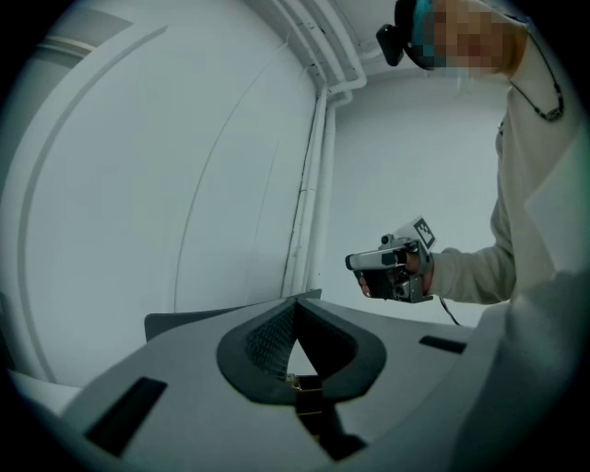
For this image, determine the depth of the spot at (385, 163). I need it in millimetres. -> 1034 millimetres
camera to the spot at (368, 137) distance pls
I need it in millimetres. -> 1161 millimetres
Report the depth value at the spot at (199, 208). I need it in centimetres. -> 37.9 centimetres
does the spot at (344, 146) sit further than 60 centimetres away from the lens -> yep
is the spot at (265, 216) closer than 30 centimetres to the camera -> nope
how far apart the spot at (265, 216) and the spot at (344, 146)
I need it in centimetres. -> 122.7 centimetres
